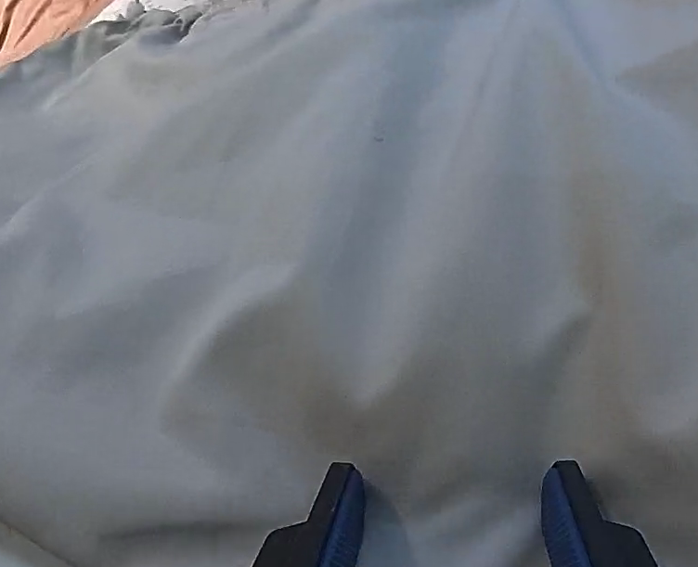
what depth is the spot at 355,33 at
About 218 millimeters.
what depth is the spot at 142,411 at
About 149 millimeters.
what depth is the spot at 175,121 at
About 220 millimeters.
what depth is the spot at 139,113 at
About 250 millimeters.
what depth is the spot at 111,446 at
About 145 millimeters.
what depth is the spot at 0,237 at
About 204 millimeters.
